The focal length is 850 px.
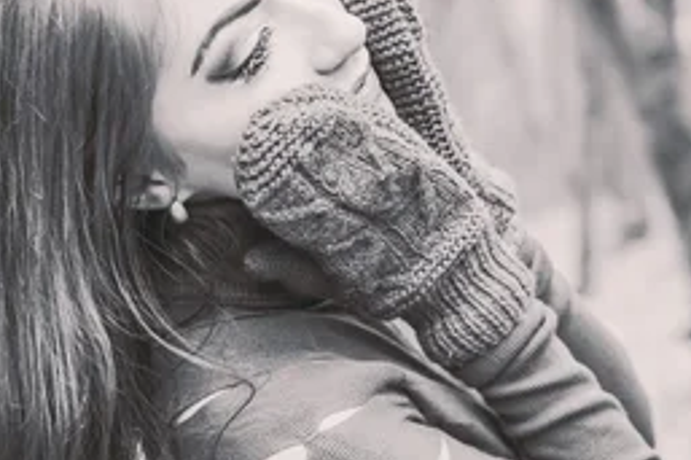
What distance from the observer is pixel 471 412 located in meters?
1.22

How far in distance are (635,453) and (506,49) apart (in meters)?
13.8

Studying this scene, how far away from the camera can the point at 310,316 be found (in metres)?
1.15

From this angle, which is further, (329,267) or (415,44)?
(415,44)

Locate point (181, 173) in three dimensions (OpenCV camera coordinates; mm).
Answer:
(-222, -78, 1153)

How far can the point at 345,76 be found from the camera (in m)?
1.18

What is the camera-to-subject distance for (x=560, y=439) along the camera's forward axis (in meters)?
1.10

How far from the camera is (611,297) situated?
10819 millimetres

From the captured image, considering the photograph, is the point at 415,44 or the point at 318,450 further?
the point at 415,44

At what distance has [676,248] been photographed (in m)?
12.1

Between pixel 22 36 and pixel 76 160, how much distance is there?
17 cm

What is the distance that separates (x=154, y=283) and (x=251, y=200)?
11.1 inches

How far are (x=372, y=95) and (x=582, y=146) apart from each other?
942 centimetres

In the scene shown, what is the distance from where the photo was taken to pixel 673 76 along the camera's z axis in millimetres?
5704

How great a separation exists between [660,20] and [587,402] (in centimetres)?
585

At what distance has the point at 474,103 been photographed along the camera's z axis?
18471 millimetres

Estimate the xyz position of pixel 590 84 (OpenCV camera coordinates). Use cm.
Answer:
(300, -179, 1029)

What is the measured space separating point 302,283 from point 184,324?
0.18m

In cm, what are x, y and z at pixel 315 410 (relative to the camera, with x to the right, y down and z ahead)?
(-3, 21, 100)

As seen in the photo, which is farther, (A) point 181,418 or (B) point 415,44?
(B) point 415,44

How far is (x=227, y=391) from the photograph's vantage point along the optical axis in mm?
1045
